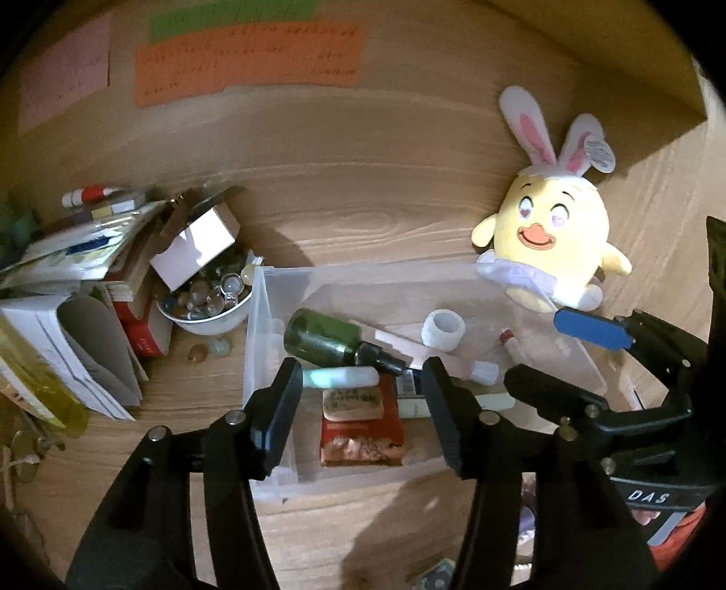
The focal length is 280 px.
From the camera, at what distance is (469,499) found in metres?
0.157

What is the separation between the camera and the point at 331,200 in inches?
11.11

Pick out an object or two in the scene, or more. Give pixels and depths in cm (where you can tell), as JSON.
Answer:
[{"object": "white tape roll", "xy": [444, 328], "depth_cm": 26.2}, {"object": "bench", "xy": [363, 217], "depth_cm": 30.8}, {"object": "green bottle", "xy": [319, 337], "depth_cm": 20.5}, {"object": "clear plastic bin", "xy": [261, 318]}]

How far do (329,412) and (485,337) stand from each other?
0.193m

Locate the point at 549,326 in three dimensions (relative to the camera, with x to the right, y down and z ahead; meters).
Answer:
(0.179, 0.031, 0.222)

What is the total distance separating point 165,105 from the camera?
0.156 metres

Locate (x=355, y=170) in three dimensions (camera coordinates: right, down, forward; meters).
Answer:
(-0.007, -0.126, 0.268)

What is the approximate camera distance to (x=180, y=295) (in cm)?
20.0

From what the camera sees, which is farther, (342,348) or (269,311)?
(269,311)

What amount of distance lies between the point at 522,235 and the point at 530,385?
22.6 centimetres

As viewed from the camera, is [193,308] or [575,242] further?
[575,242]

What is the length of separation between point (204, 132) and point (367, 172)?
169mm

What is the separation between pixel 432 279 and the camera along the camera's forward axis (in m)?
0.246

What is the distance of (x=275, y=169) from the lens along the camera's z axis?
0.785 ft

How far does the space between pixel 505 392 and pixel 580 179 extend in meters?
0.256

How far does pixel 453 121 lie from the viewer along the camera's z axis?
253 millimetres

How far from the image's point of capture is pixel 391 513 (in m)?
0.150

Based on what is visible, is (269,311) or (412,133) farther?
(412,133)
